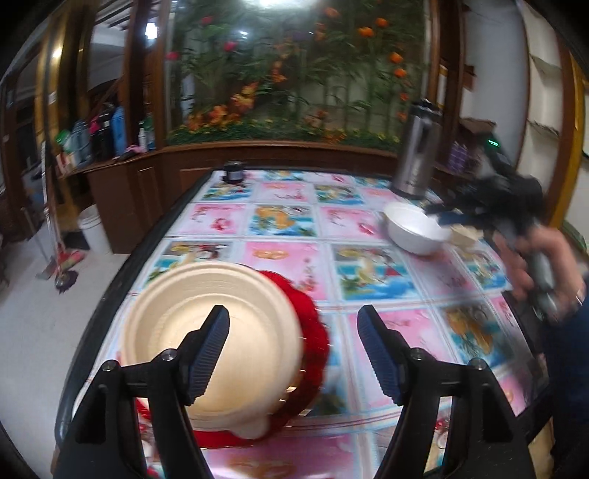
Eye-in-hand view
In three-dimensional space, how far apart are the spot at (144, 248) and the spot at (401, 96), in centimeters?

The distance is about 165.6 cm.

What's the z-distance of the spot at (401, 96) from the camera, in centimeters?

115.9 cm, roughly.

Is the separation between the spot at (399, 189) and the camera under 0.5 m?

no

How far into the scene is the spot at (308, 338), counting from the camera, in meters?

Approximately 0.202 m.

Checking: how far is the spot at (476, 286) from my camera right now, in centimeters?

31.9 cm or so.

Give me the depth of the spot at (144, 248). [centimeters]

About 34.9 cm.

